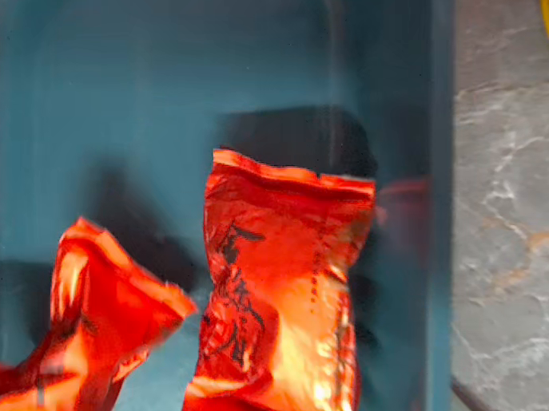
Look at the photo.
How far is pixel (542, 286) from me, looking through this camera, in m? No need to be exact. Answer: I'd estimate 0.22 m.
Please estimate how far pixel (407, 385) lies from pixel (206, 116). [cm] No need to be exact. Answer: They're about 11 cm apart.
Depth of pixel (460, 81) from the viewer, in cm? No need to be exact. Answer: 21 cm, roughly.
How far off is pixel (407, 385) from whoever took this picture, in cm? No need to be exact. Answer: Depth: 16 cm.
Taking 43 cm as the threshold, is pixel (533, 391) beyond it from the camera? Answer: No
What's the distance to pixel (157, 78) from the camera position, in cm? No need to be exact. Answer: Looks like 20 cm.
